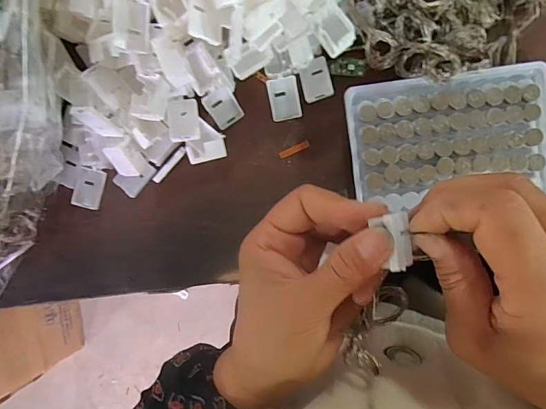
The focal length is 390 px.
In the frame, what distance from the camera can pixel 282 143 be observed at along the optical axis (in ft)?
0.919

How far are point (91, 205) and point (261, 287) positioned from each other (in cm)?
14.6

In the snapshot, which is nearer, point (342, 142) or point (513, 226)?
point (513, 226)

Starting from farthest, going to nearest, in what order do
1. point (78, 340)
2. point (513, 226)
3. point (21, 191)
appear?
point (78, 340)
point (21, 191)
point (513, 226)

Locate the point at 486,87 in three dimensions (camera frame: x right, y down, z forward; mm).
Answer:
(141, -76, 264)

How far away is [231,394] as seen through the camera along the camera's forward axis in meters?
0.221

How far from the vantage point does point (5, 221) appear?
9.83 inches

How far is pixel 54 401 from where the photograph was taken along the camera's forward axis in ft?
3.251

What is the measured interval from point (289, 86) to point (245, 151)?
2.10 inches

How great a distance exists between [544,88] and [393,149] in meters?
0.104

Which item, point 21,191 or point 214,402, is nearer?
point 214,402

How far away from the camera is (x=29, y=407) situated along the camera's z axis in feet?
3.269

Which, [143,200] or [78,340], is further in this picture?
[78,340]

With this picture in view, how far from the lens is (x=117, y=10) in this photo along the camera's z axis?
0.225 metres

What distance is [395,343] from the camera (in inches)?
10.56

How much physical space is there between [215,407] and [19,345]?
75.8cm

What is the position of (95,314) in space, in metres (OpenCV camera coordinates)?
(-0.470, 0.295, 1.012)

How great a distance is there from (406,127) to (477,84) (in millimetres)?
57

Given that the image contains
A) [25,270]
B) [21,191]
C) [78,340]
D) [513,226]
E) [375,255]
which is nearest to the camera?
[513,226]

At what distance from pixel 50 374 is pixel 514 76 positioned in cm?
116.9

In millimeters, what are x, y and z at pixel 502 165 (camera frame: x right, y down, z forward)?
(150, -24, 258)

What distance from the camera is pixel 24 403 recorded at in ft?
3.255

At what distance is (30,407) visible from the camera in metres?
0.996
